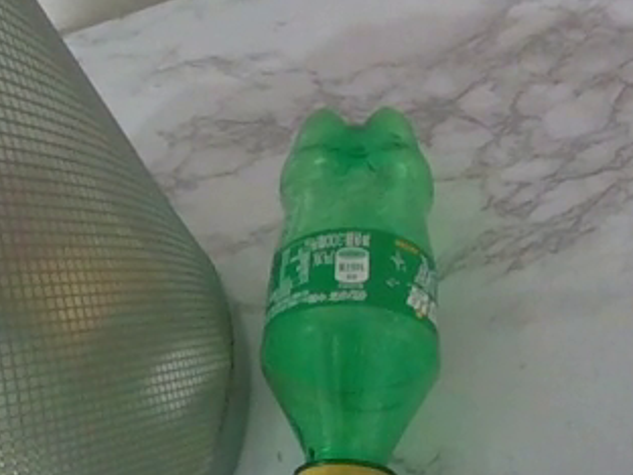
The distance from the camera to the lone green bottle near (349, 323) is 10.1 in.
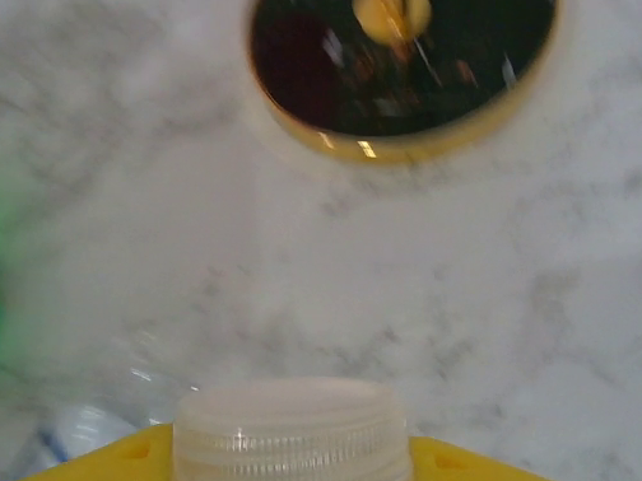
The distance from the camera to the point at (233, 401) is 3.2 in.
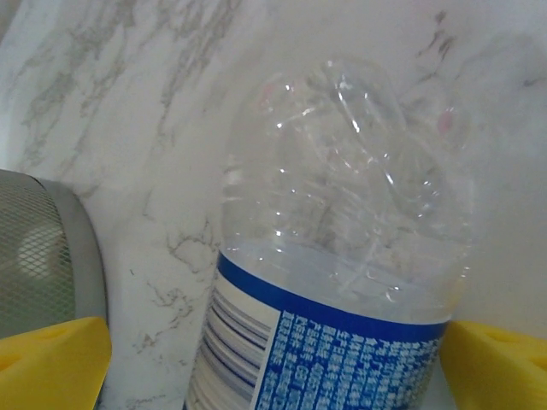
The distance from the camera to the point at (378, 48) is 4.7 in.
